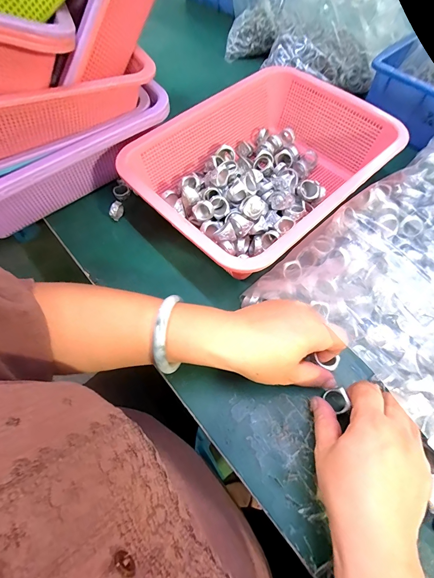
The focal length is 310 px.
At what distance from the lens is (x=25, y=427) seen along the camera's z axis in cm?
17.3

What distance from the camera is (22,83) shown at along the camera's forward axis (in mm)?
271

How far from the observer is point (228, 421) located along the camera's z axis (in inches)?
11.51

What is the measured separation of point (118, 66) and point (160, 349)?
0.328m

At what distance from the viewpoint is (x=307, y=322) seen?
250 mm

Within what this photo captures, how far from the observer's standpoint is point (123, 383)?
0.505m

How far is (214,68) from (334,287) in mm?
695

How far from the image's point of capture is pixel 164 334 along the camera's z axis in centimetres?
24.7

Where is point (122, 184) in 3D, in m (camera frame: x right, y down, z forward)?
(-0.129, -0.143, 0.420)

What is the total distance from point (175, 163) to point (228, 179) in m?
0.075

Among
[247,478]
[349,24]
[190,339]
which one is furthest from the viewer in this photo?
[349,24]

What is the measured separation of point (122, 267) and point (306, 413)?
0.258 m

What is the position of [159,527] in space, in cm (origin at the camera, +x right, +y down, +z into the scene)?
(-3.6, 14.7, 18.9)

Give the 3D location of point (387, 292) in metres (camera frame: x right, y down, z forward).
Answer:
(0.181, 0.004, 0.325)

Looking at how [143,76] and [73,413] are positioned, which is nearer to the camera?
[73,413]

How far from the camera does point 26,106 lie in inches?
11.40

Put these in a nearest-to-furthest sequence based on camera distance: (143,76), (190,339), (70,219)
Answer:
1. (190,339)
2. (143,76)
3. (70,219)

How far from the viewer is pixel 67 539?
5.94 inches

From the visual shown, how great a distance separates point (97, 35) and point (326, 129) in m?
0.307

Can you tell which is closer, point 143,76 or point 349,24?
point 143,76

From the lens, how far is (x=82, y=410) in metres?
0.202

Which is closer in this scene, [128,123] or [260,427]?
[260,427]

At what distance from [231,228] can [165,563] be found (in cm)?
28.4
